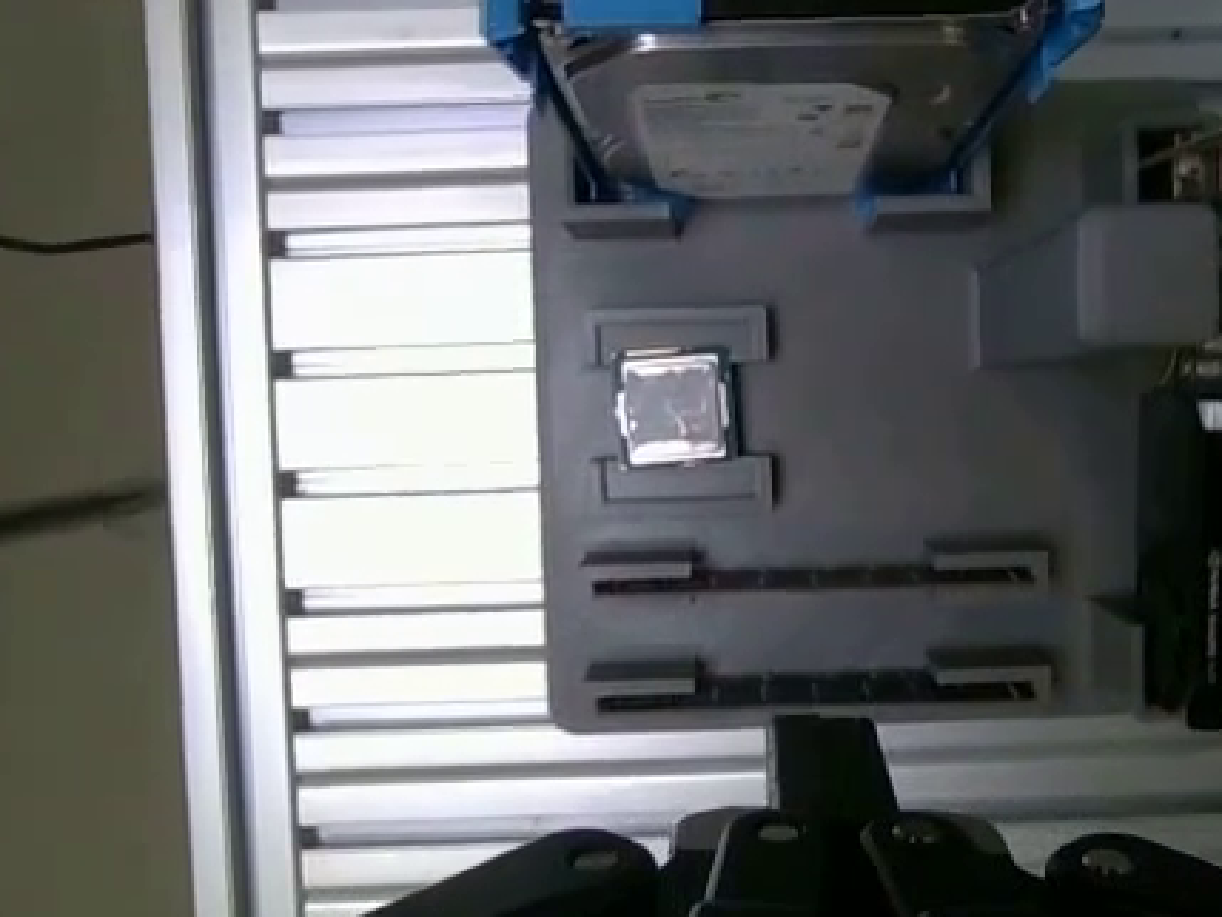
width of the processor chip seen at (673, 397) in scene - 0.035 m
